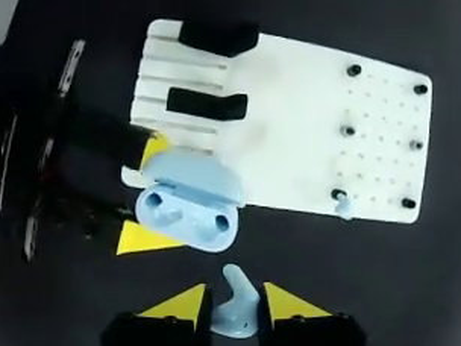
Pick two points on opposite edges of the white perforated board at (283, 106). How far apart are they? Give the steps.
Real span ≈ 15.6 cm
Opposite edges: (268, 207), (294, 42)
Apparent span = √((294 - 268)² + (207 - 42)²) = 167 px
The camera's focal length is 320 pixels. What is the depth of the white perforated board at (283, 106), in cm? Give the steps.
Distance from the camera = focal length × real span / apparent span = 320 × 15.6 / 167 = 29.9 cm
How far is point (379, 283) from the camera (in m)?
0.306
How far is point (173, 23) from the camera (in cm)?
27.2
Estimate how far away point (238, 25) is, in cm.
28.5
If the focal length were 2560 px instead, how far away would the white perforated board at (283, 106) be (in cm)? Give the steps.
Distance from the camera = focal length × real span / apparent span = 2560 × 15.6 / 167 = 239.1 cm
